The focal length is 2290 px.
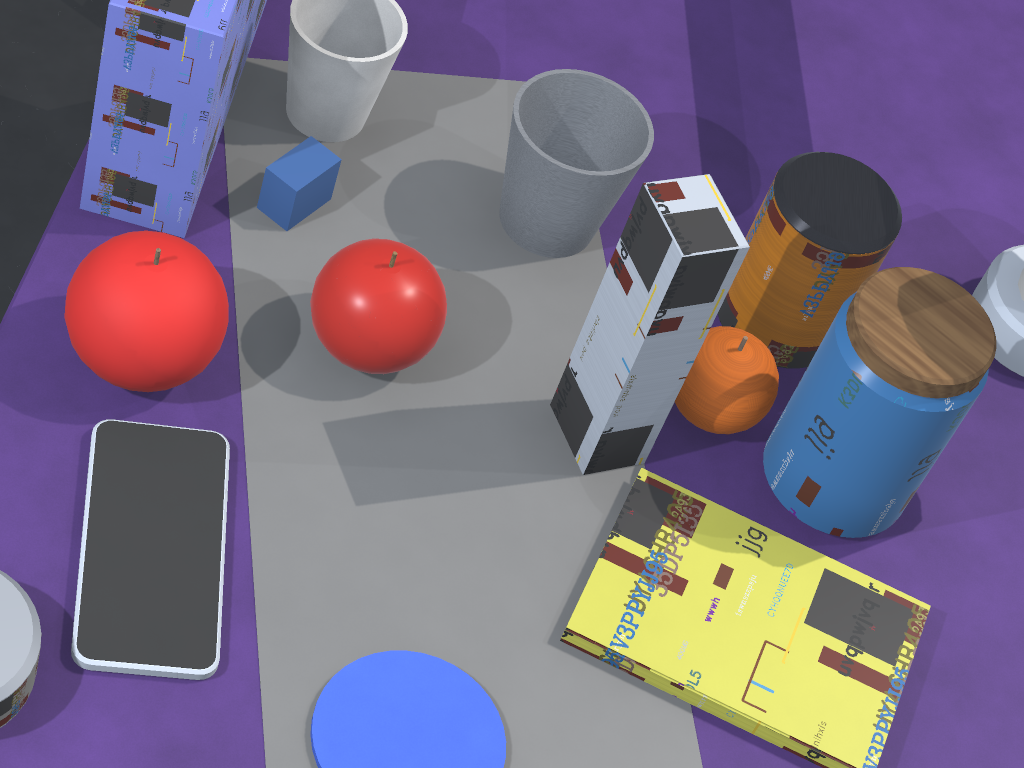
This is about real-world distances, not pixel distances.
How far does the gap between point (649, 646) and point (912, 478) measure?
6.74 inches

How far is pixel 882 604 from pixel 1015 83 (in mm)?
464

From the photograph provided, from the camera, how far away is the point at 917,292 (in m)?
1.175

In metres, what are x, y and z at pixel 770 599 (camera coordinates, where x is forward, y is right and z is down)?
(1.194, 0.135, 0.112)

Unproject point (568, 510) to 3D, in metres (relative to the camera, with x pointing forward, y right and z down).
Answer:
(1.213, 0.030, 0.067)

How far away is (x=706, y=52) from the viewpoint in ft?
4.805

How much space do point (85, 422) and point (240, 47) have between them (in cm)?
24.4

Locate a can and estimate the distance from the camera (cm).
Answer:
[810,252], 123.6 cm

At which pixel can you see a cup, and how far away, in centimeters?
(336, 81), 128.6 centimeters

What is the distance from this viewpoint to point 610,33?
145.4 cm

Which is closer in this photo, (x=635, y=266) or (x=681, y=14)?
(x=635, y=266)

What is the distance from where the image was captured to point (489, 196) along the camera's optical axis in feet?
4.395

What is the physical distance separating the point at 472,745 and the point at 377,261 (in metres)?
0.261

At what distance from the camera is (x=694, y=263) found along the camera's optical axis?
3.607 feet

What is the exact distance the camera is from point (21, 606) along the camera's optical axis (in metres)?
1.059

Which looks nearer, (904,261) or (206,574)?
(206,574)

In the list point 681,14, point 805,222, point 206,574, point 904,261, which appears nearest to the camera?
point 206,574

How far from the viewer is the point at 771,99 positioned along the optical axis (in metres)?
1.452

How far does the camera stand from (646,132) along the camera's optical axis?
128.5cm
